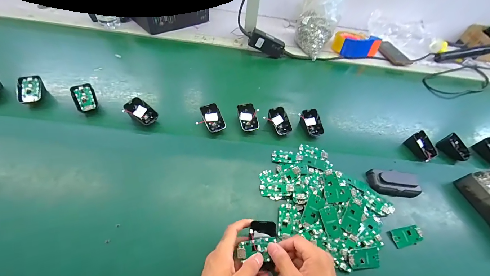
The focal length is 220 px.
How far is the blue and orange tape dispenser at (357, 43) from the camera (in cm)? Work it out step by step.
Opposite edges: (332, 42), (377, 50)
Physical size ≈ 16.6 cm
Size in the image = √((377 − 332)² + (50 − 42)²) = 46 px
Distance from the camera = focal length × physical size / size in the image = 220 × 16.6 / 46 = 79.4 cm
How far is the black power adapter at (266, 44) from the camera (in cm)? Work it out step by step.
Opposite edges: (250, 36), (283, 53)
Physical size ≈ 12.1 cm
Size in the image = √((283 − 250)² + (53 − 36)²) = 37 px
Distance from the camera = focal length × physical size / size in the image = 220 × 12.1 / 37 = 71.9 cm
